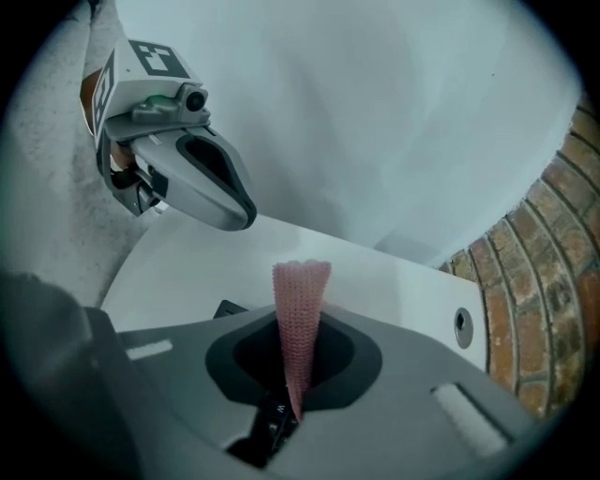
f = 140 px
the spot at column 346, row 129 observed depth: 8.4 in.
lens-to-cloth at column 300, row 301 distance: 2.8 in.
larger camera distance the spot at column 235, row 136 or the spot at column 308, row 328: The spot at column 235, row 136.
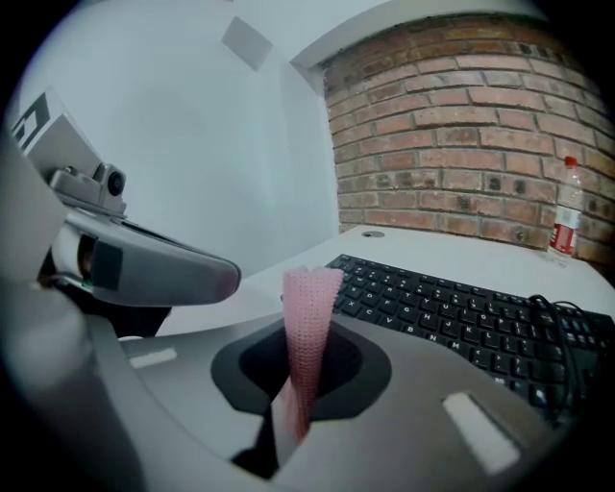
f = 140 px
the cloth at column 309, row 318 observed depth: 2.7 in.
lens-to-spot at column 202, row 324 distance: 6.0 in.
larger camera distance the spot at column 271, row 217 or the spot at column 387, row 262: The spot at column 271, row 217.
